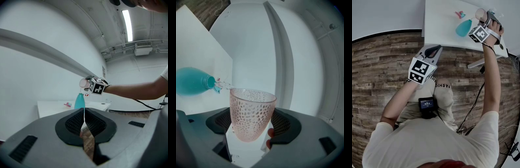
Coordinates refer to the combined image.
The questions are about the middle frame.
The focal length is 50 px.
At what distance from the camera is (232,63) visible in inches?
19.40

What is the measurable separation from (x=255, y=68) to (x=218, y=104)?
526mm

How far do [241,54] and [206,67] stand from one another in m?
0.495

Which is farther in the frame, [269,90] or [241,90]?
[269,90]

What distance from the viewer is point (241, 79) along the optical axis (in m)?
0.571

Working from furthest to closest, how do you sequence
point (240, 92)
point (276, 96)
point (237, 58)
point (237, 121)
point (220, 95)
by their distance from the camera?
point (276, 96)
point (237, 58)
point (220, 95)
point (240, 92)
point (237, 121)

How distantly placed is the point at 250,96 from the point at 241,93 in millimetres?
19

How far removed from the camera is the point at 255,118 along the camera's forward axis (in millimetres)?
55

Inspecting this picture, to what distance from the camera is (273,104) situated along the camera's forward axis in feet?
0.218

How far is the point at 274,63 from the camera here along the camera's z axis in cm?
63.4

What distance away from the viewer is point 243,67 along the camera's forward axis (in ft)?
1.854

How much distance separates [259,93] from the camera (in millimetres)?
104

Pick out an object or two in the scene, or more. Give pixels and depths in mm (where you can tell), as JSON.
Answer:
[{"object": "bottle", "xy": [191, 81]}, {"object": "thin clear stream", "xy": [224, 85]}, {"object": "cup", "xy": [250, 115], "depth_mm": 52}]

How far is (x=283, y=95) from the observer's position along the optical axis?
2.250 feet

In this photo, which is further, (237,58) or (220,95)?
(237,58)

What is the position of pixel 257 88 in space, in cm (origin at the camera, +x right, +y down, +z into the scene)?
(-3.4, 5.5, 61.2)

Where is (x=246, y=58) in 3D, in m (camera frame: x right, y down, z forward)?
(-0.164, -0.330, 0.563)

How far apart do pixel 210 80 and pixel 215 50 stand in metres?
0.280
